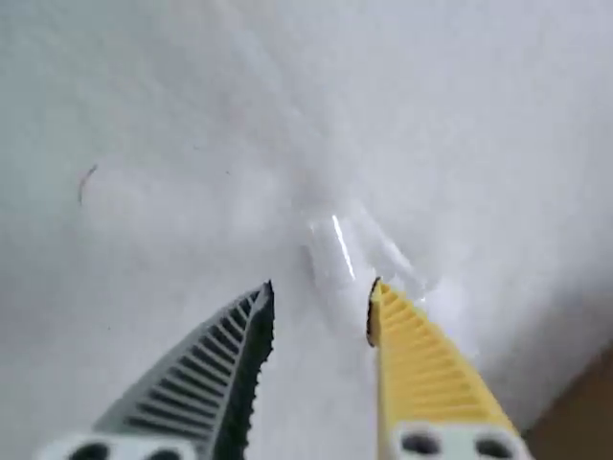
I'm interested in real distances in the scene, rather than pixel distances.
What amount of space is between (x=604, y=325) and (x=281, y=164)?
0.464 ft

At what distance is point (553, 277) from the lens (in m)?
0.164

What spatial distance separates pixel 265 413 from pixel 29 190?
0.118 meters

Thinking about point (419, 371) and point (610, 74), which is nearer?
point (419, 371)

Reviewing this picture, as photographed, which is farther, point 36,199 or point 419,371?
point 36,199

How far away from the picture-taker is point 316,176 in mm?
151

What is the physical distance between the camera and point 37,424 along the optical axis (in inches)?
6.53

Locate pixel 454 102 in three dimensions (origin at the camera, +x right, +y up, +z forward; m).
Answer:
(0.050, 0.044, 0.148)

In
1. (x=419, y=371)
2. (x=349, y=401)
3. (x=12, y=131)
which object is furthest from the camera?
(x=349, y=401)

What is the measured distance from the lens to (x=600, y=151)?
0.154 m

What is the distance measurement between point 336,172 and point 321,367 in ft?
0.246

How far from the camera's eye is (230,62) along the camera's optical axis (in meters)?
0.141

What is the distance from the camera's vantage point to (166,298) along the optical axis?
15.7 cm

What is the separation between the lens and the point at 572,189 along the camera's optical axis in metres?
0.157

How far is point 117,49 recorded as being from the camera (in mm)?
138

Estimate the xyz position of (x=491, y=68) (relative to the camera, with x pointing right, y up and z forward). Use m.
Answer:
(0.062, 0.055, 0.146)

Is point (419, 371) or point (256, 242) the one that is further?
point (256, 242)

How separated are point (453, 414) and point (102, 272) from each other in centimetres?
12.4

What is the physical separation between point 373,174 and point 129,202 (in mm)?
85

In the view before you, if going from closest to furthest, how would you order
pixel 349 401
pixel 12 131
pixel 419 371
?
pixel 419 371
pixel 12 131
pixel 349 401

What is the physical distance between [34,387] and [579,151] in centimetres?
21.6

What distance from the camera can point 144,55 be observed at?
13.9 cm

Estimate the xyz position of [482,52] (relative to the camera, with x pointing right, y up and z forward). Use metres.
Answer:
(0.059, 0.060, 0.145)
